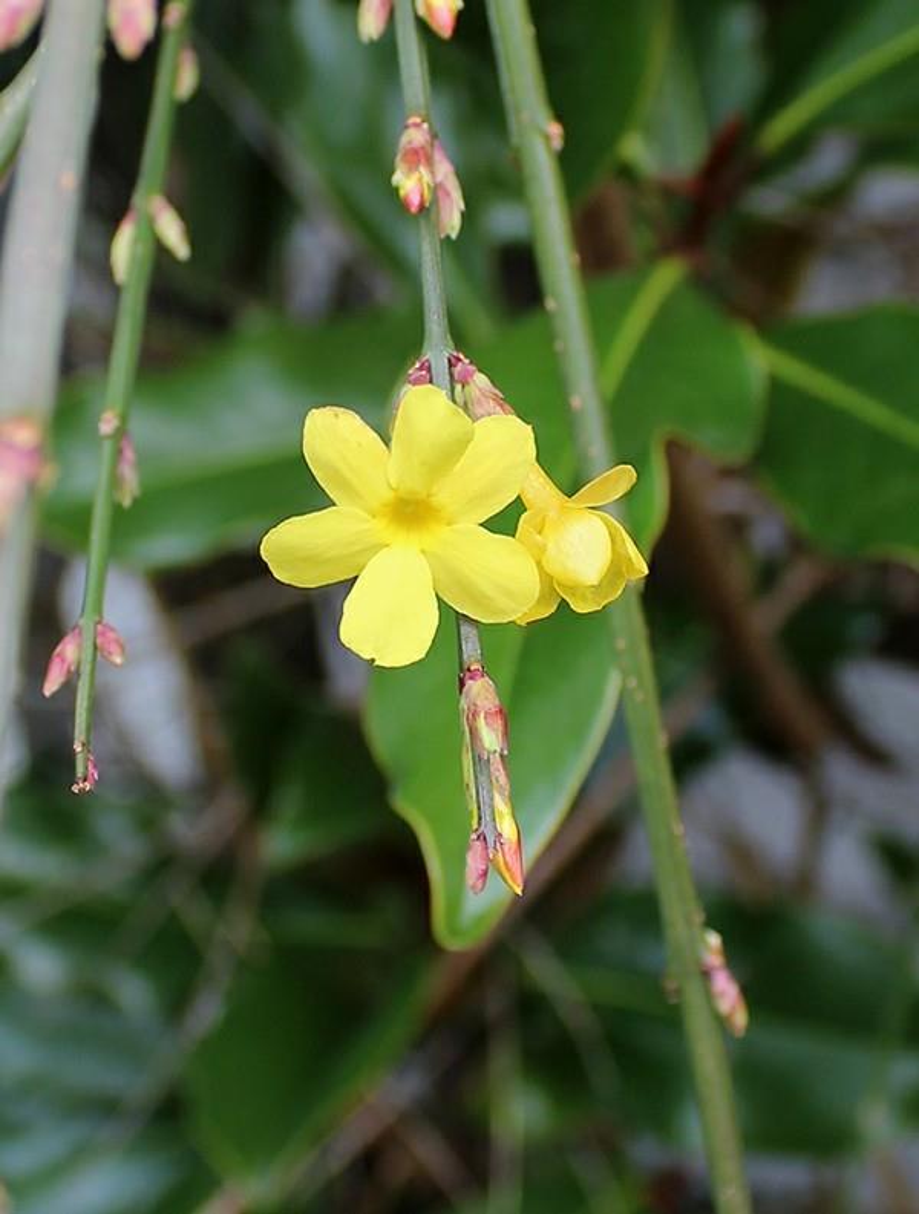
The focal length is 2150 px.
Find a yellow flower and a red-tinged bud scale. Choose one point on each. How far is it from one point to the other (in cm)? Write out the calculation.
Yellow flower: pixel (409, 524), depth: about 17.7 cm
Red-tinged bud scale: pixel (723, 985), depth: about 19.5 cm
Offset in the image plane: about 5.0 cm
Depth offset = 19.5 - 17.7 = 1.8 cm
Distance = sqrt(offset in the image plane^2 + depth offset^2) = sqrt(5.0^2 + 1.8^2) = 5.3 cm
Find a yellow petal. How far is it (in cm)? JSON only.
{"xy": [320, 547], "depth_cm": 17.3}
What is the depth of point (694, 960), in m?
0.193
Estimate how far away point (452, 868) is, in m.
0.237
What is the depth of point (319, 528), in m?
0.172
